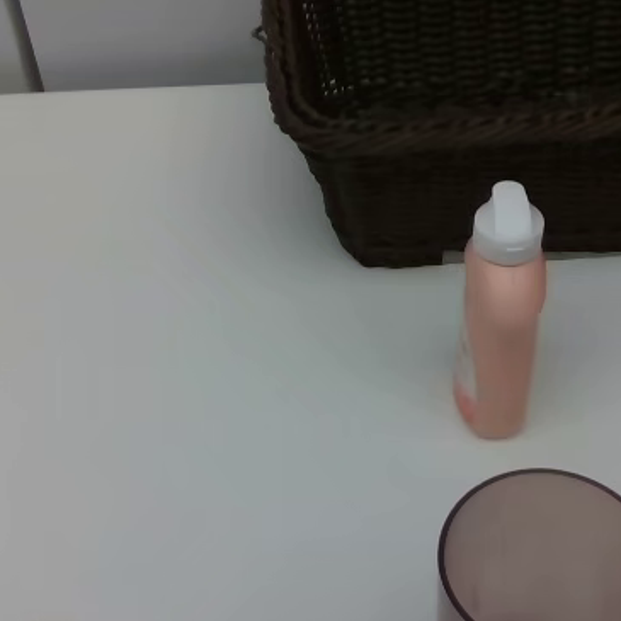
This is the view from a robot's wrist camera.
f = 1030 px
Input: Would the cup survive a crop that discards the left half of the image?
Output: Yes
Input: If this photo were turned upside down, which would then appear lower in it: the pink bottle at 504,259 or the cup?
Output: The pink bottle
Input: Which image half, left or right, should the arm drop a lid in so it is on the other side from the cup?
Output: Left
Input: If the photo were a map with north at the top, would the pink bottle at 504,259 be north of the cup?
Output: Yes
